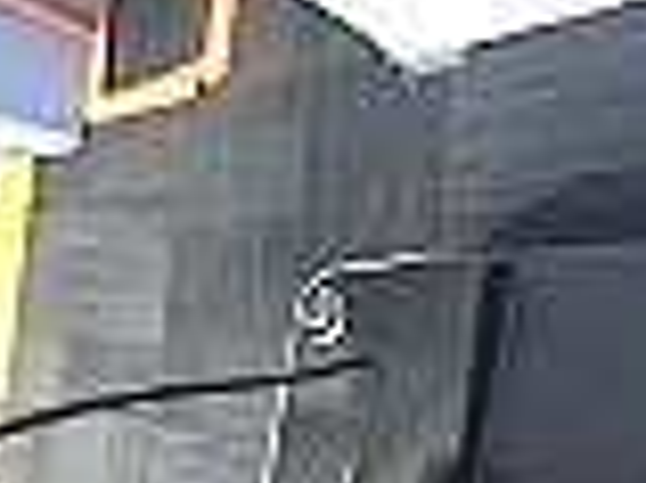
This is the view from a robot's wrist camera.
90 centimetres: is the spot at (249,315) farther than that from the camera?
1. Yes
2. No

1.

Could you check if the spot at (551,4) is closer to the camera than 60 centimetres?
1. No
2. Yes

1.

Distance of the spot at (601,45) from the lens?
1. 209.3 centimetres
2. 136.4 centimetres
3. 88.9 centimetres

3.

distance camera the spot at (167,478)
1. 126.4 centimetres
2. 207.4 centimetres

1.

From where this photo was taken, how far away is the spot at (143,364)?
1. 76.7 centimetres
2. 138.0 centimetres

2.

